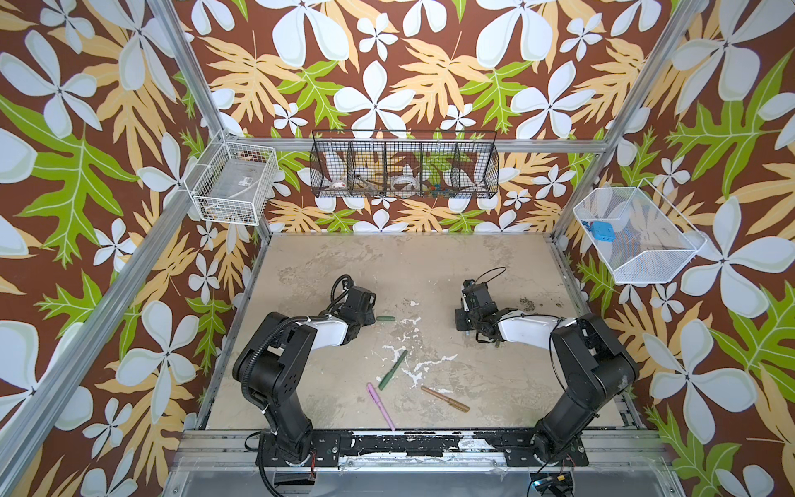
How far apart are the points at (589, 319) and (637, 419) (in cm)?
58.5
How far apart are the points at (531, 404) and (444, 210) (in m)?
0.710
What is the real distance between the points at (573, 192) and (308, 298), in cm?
102.5
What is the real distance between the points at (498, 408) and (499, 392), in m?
0.043
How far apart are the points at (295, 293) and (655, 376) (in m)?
1.073
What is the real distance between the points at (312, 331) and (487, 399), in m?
0.571
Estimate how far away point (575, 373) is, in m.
0.496
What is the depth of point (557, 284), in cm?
107.7
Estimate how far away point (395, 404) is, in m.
0.826
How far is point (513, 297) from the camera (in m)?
1.048
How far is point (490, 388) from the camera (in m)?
0.855
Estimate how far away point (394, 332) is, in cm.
96.0
